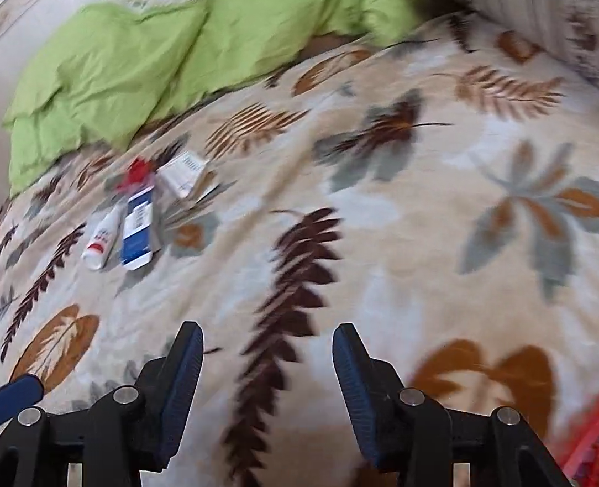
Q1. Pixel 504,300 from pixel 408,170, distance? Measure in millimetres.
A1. 148 mm

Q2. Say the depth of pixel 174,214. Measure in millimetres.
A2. 368 mm

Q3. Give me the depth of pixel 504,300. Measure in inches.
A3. 7.0 in

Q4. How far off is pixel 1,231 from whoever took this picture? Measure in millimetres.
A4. 588 mm

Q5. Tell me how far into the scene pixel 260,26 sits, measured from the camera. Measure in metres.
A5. 0.538 m

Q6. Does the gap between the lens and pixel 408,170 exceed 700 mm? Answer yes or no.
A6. no

